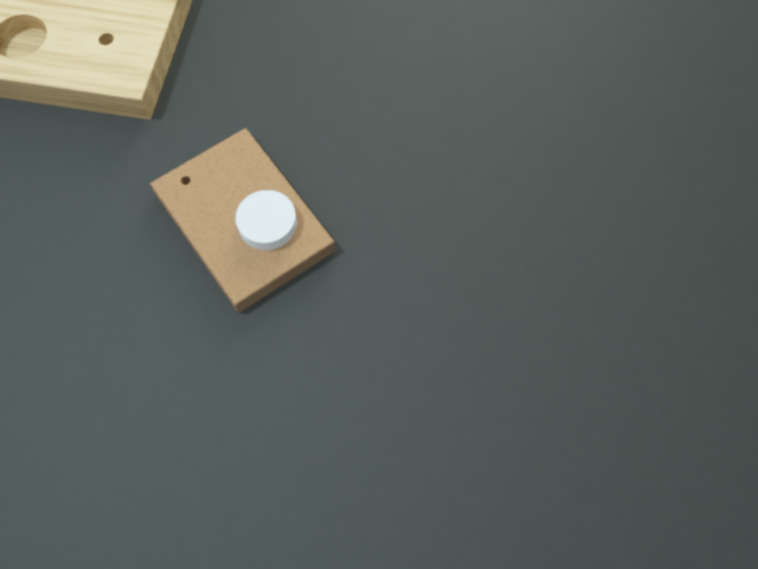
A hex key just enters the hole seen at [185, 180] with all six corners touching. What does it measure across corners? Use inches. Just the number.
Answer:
0.2
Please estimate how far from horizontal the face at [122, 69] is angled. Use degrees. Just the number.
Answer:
0
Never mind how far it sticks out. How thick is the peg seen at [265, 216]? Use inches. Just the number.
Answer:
1.1
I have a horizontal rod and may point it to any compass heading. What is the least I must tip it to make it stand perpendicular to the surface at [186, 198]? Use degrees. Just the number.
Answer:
90
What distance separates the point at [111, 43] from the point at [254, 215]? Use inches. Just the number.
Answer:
5.2
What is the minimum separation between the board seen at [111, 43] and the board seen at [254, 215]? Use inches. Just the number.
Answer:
1.6
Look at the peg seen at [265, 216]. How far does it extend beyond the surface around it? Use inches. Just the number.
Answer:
0.3
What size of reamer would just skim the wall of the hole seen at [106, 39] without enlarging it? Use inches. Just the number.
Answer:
0.3
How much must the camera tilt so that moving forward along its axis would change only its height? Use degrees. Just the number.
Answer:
24
